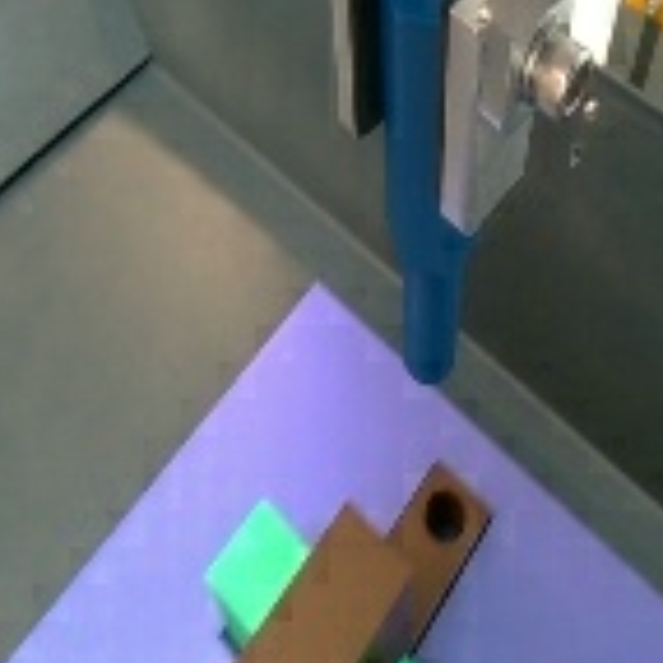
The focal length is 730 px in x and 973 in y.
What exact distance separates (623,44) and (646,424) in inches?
5.90

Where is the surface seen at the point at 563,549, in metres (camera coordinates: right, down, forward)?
(0.105, 0.074, 0.324)

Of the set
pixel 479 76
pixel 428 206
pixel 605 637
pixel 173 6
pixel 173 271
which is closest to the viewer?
pixel 479 76

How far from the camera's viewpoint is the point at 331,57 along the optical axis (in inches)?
16.51

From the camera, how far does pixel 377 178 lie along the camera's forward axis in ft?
1.418

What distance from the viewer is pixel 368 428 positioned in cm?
35.6

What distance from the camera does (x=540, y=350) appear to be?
1.321ft

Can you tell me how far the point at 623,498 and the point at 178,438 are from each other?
24.9 cm

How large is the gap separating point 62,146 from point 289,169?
16.5cm

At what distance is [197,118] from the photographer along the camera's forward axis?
52.6 centimetres

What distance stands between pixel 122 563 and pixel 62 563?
7.7 cm

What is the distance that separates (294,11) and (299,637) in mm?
287

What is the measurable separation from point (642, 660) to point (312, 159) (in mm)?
290

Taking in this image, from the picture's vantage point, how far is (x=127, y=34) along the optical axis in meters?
0.543

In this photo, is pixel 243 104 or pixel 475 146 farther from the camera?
pixel 243 104

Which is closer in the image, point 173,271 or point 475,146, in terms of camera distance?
point 475,146

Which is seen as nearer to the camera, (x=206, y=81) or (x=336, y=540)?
(x=336, y=540)

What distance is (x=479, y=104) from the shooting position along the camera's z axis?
0.394 ft

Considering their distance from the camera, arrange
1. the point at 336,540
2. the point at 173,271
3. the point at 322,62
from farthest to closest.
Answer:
1. the point at 173,271
2. the point at 322,62
3. the point at 336,540

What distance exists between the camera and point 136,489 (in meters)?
0.409

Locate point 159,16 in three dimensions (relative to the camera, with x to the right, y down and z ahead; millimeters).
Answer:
(-123, -171, 524)

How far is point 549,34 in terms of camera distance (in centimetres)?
11.0

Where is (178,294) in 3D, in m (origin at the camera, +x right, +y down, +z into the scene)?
(-0.095, -0.018, 0.461)
